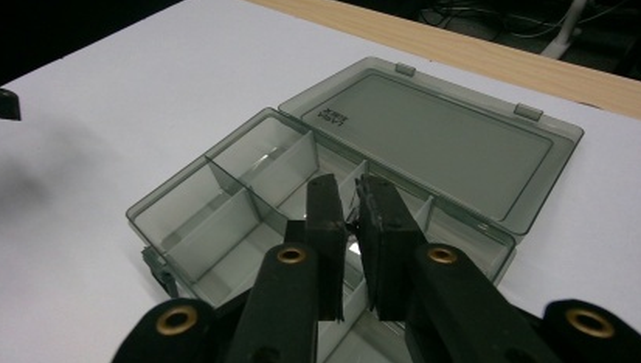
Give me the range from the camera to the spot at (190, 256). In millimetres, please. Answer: That's 207 millimetres.
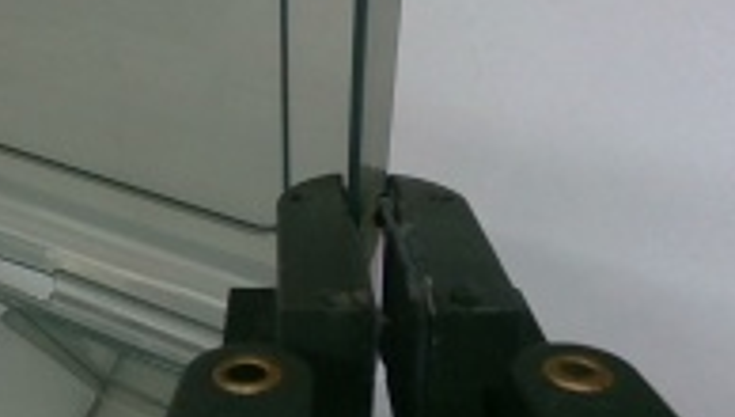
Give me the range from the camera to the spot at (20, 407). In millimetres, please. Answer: That's 129 millimetres.
